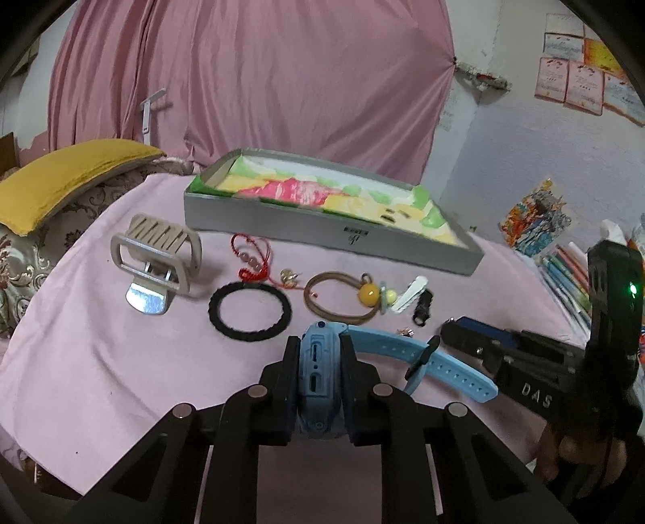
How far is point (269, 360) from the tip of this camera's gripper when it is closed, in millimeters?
32

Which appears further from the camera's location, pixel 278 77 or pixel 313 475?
pixel 278 77

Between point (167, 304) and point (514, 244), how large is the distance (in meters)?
1.18

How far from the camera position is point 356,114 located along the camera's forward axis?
1015 mm

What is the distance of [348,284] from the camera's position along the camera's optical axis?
0.21 m

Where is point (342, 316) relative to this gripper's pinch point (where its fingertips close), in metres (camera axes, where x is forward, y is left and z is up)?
(0.046, -0.017, 0.009)

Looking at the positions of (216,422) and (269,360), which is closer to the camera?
(216,422)

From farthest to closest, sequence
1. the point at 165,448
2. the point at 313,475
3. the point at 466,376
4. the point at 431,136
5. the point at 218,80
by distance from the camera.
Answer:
1. the point at 431,136
2. the point at 218,80
3. the point at 466,376
4. the point at 313,475
5. the point at 165,448

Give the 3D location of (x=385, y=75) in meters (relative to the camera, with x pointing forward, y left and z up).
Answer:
(0.861, -0.322, 0.999)

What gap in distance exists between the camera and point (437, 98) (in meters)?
0.93

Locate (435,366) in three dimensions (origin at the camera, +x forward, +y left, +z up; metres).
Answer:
(0.126, -0.067, -0.049)

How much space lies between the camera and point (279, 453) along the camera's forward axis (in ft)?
0.32

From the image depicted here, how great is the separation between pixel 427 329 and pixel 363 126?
119.4 centimetres

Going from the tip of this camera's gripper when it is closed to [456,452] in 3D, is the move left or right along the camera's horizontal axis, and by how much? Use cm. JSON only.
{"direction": "right", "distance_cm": 3.7}

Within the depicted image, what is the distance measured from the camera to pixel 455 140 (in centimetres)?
111.1

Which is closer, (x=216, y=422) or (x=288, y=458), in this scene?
(x=216, y=422)

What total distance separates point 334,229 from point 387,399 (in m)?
0.18

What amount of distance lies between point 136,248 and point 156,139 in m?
1.34

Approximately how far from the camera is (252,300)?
170 millimetres

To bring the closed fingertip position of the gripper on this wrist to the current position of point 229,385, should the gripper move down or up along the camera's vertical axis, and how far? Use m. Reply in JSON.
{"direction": "down", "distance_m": 0.022}

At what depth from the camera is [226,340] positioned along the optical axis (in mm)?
141

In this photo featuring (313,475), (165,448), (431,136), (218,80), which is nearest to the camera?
(165,448)

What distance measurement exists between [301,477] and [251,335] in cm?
8.9

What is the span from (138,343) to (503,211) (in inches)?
50.69

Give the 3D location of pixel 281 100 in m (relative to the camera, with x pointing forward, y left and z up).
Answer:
(0.956, 0.181, 0.868)

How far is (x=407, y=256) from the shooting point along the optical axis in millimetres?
252

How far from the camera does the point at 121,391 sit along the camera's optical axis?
0.09 m
